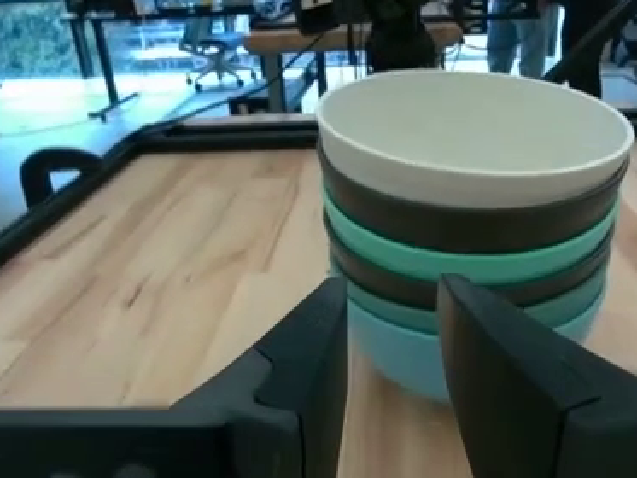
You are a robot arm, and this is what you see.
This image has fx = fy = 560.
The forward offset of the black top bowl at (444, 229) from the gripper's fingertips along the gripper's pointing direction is 0.110 m.
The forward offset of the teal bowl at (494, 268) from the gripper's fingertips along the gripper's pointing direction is 0.106 m.
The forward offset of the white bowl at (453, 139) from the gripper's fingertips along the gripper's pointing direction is 0.227 m.
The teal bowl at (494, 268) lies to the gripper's right.
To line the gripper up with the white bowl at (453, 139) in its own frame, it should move 0.057 m to the right and 0.021 m down.
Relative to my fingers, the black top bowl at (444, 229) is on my right.
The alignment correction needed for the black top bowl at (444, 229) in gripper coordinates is 0.032 m to the right and 0.031 m down.
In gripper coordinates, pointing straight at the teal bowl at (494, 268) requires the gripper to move down.
